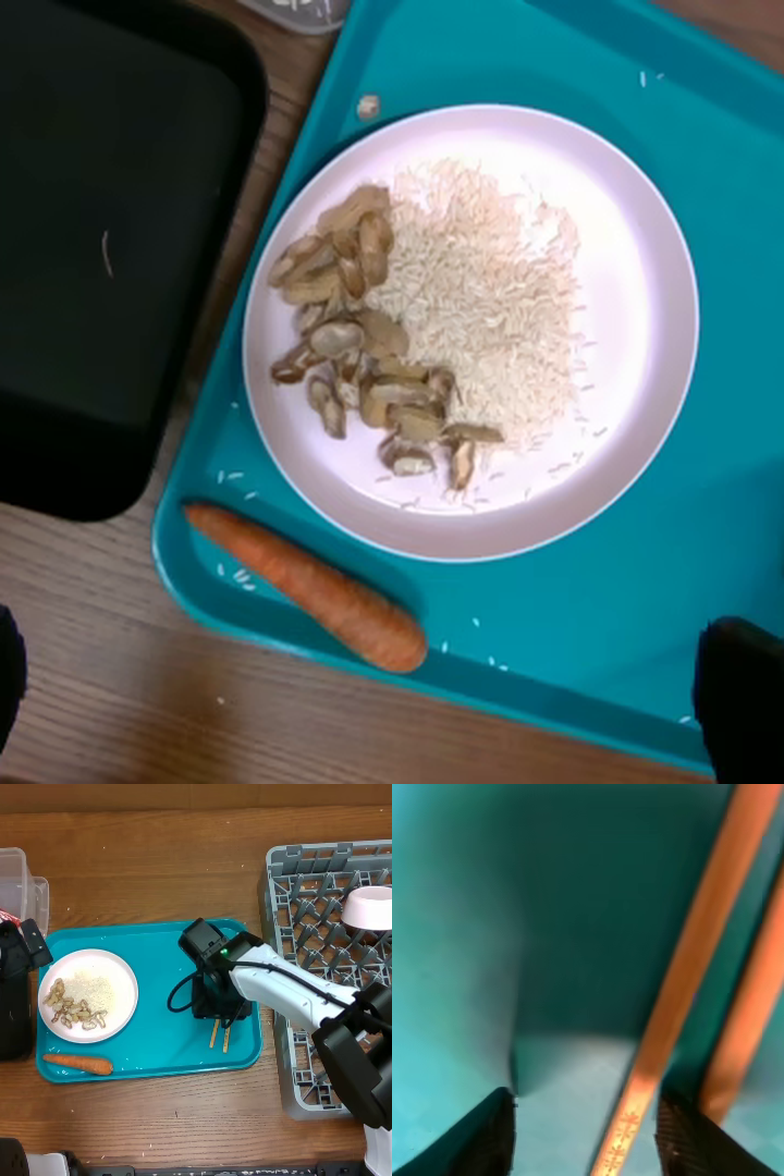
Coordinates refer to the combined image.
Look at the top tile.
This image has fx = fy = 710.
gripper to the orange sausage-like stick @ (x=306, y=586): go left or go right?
For the orange sausage-like stick @ (x=306, y=586), it's left.

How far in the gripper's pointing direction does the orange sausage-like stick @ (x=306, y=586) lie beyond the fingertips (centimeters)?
That'd be 16.5 centimeters.

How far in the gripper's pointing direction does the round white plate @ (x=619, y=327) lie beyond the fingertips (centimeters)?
Approximately 21.6 centimeters.

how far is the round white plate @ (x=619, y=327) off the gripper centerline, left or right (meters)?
Should be 0.112 meters to the right.

